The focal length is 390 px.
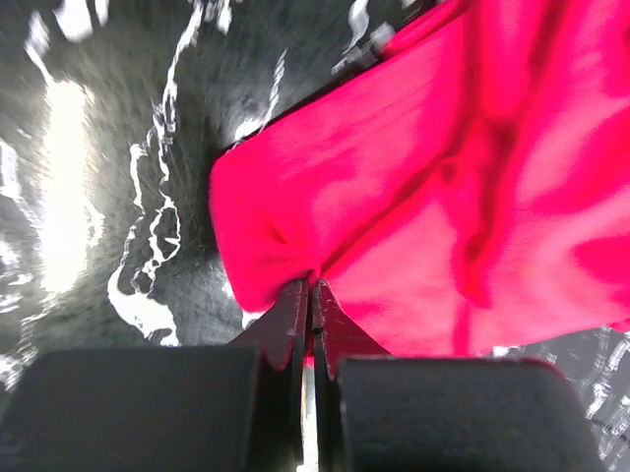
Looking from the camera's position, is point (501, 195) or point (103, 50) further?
point (501, 195)

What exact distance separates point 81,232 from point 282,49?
10.2 cm

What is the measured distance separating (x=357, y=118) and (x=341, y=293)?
7.5 cm

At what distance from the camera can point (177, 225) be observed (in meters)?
0.154

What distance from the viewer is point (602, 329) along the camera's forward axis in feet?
0.923

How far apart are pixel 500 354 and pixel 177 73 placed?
24.3cm

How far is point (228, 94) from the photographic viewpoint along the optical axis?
14.2 centimetres

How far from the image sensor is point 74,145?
13.2cm

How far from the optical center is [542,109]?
138 millimetres

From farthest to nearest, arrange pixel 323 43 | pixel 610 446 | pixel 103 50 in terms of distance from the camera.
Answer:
pixel 610 446 → pixel 323 43 → pixel 103 50

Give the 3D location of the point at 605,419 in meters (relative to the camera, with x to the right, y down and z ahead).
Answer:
(0.256, 0.159, 0.336)

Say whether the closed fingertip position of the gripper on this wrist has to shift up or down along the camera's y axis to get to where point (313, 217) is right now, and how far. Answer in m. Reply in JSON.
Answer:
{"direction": "up", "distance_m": 0.029}

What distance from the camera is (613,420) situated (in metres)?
0.341

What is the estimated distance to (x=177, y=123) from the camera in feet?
0.461

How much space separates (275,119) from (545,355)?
0.821 feet

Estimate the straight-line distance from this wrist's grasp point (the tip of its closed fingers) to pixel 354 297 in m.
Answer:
0.032

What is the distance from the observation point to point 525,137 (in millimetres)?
144

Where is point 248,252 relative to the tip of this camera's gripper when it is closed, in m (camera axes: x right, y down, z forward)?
(-0.026, -0.014, 0.008)

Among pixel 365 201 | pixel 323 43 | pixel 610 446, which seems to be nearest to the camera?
pixel 323 43

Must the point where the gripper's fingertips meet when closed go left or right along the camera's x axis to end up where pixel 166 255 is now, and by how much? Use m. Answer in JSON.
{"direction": "left", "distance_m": 0.059}

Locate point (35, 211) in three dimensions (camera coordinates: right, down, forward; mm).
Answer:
(-100, -10, 136)

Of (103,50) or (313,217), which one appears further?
(313,217)

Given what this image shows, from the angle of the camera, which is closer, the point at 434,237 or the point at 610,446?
the point at 434,237

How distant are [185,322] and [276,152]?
0.278ft

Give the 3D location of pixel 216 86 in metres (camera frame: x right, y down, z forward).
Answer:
(-0.037, -0.056, 0.140)

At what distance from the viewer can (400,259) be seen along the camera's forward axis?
6.75 inches
